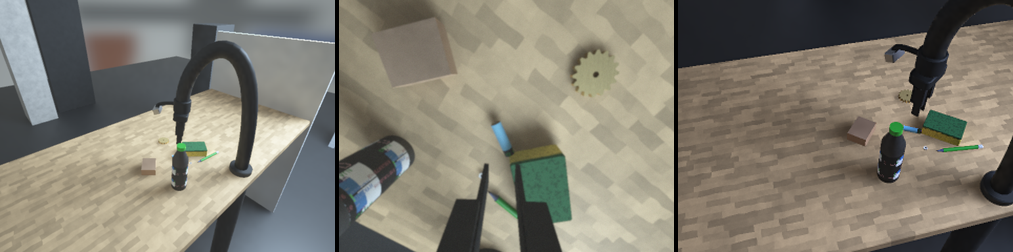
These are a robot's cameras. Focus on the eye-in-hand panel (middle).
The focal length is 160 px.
**Looking at this photo, would you say the block at (416, 52) is nearer to the camera than the sponge at (545, 179)? Yes or no?**
Yes

**Looking at this photo, what's the depth of pixel (447, 217)?**
0.270 metres

**The gear at (601, 72) is how far from the camera?**
0.198 metres

**Tell me how far it is between pixel (476, 75) and the block at (416, 52).**
0.069 metres

**What's the range from the camera to pixel (476, 75)?**
0.202 metres

**From this vantage point, how far off is the pen at (504, 204)?**
0.251 metres

**Length of the straight line joining the battery at (503, 138) and the bottle at (350, 190)?**
0.159 metres

**what is distance of pixel (483, 66) to the camera**
0.199 metres

